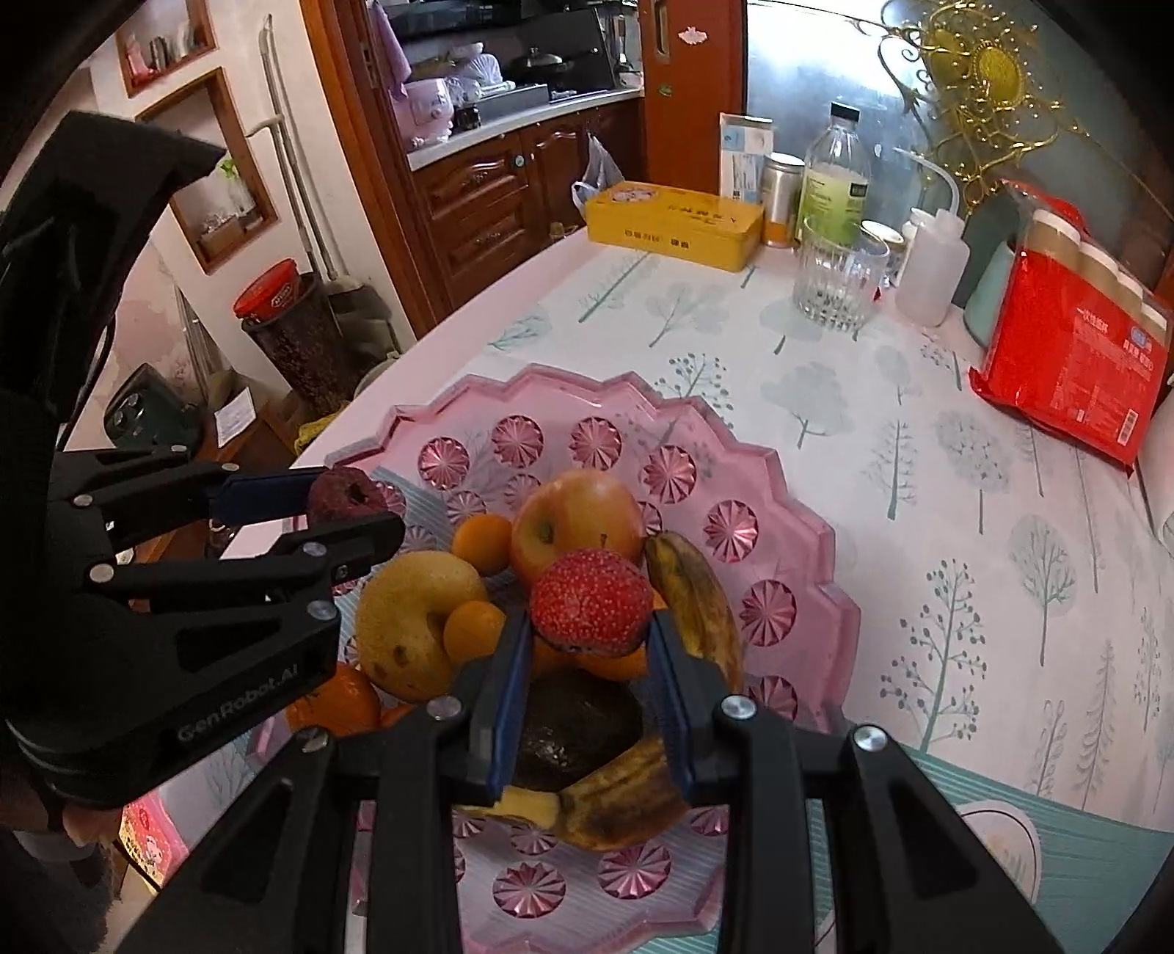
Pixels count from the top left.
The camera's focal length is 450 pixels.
Not the length, the width: how wide is the bright red speckled fruit, in metres? Format: JSON
Answer: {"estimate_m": 0.031}
I need the actual distance from the blackened banana at (694, 588) to the bright red speckled fruit at (591, 602), not the on-screen one. (in metres) Format: JSON
Answer: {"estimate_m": 0.080}
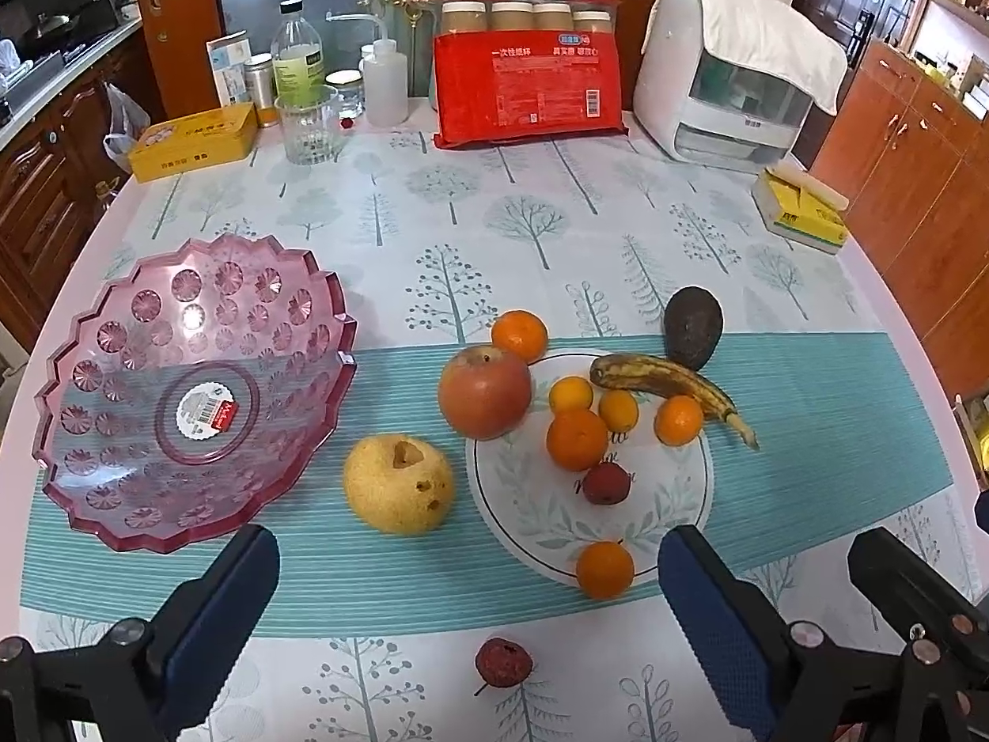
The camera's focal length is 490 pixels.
Not the length, the width: how wide is the yellow pear, in metres? Format: JSON
Answer: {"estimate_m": 0.070}
